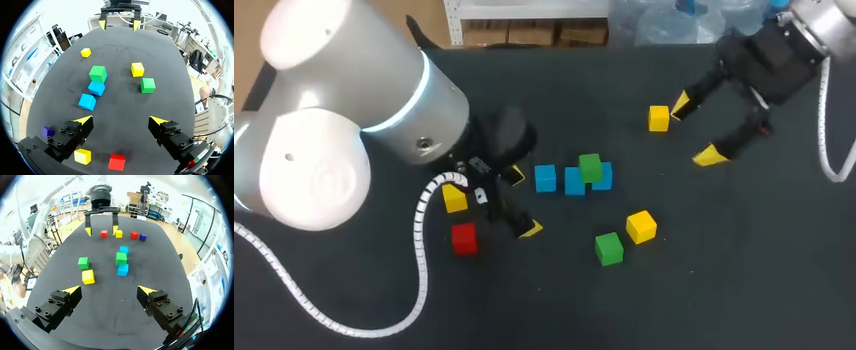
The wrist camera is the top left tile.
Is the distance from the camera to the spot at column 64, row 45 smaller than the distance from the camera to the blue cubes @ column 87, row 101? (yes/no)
No
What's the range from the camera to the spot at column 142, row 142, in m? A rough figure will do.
Looks like 0.14 m.
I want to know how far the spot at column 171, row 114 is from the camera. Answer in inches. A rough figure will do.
I'd estimate 7 in.
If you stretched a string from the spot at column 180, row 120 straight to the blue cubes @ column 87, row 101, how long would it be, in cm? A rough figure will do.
Estimated: 25 cm.
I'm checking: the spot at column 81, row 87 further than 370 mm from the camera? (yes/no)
No
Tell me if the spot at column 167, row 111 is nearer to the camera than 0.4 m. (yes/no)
Yes
